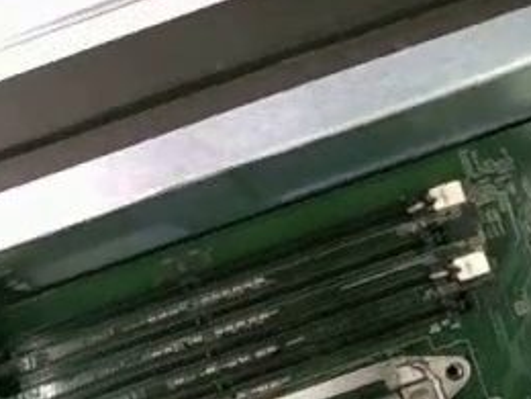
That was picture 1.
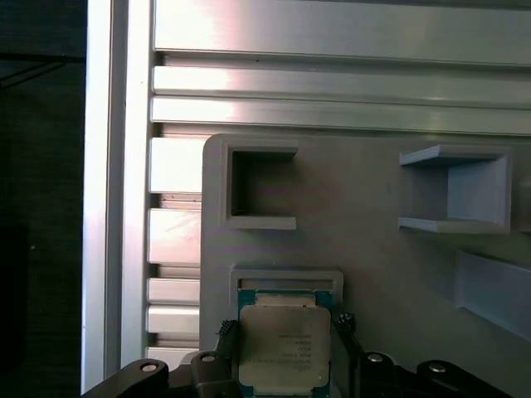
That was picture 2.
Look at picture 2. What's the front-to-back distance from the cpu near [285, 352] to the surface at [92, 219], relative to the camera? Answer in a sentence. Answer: The depth gap between the cpu near [285, 352] and the farther surface at [92, 219] is 3.4 cm.
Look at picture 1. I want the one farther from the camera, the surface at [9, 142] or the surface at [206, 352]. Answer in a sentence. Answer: Depth comparison of the surface at [9, 142] and the surface at [206, 352]: the farther is the surface at [206, 352].
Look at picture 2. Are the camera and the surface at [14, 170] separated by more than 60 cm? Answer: yes
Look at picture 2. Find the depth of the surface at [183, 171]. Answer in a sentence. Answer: The surface at [183, 171] sits 18.5 cm from the camera.
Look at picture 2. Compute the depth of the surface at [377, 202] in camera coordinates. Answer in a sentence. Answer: The depth of the surface at [377, 202] is 18.0 cm.
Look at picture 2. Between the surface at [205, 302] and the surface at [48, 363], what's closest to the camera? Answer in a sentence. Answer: Between the surface at [205, 302] and the surface at [48, 363], the one more in the foreground is the surface at [205, 302].
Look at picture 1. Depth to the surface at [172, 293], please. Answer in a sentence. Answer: The surface at [172, 293] is at a depth of 24.2 cm.
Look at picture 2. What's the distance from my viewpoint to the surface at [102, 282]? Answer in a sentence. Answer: Along the camera's viewing axis, the surface at [102, 282] is 18.6 cm out.
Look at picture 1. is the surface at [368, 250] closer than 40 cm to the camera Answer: yes
